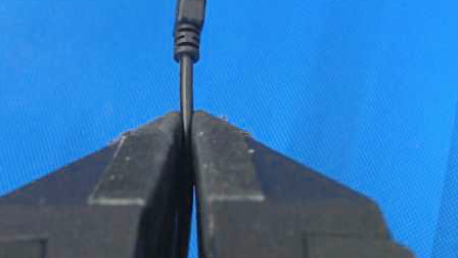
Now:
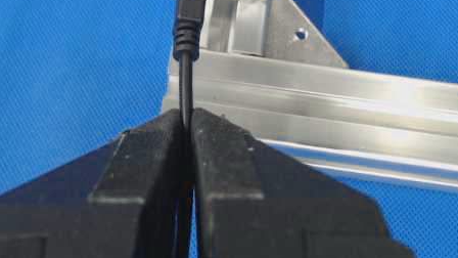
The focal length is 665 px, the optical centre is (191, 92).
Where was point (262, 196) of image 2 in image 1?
on the gripper
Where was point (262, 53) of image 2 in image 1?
out of view
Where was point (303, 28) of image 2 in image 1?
out of view
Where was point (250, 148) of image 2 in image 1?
on the gripper
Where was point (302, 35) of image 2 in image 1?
out of view
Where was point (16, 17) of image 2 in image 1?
out of view
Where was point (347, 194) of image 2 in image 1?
on the gripper
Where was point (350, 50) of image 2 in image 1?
out of view
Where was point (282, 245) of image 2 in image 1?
on the gripper
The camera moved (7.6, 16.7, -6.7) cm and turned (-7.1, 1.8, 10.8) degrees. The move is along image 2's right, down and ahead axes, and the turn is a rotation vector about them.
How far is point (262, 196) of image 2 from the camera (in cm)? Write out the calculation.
In image 1: it moves with the camera, so can't triangulate
Depth ≈ 9.5 cm
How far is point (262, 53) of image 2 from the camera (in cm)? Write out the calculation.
In image 1: out of view, so can't triangulate
Depth ≈ 22.2 cm
